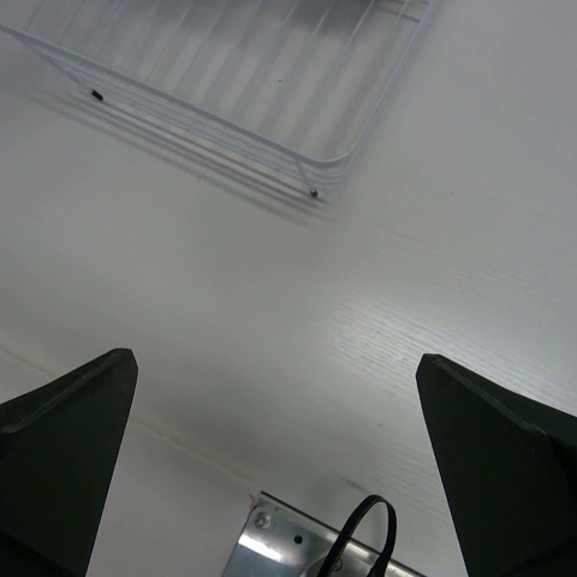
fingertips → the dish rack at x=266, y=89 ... 35.3 centimeters.
